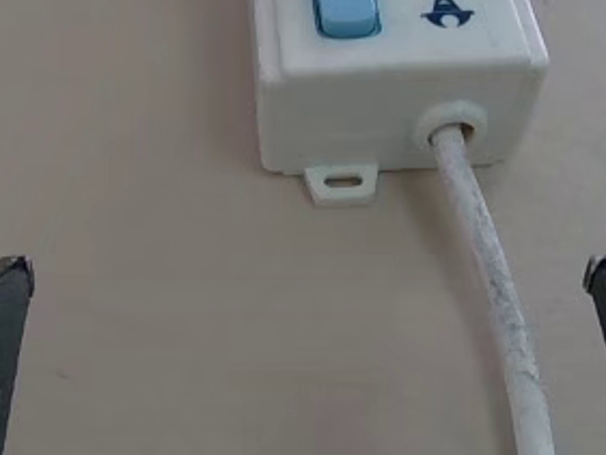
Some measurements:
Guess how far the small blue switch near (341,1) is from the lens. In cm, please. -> The distance from the camera to the small blue switch near (341,1) is 16.9 cm.
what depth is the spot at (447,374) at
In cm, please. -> Along the camera's viewing axis, the spot at (447,374) is 16.9 cm out.
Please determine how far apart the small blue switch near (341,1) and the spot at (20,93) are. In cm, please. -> Taking depth into account, the small blue switch near (341,1) and the spot at (20,93) are 8.3 cm apart.
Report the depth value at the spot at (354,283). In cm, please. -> The distance between the lens and the spot at (354,283) is 17.8 cm.
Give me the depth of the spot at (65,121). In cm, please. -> The spot at (65,121) has a depth from the camera of 19.7 cm.
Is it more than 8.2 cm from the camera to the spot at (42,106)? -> Yep.
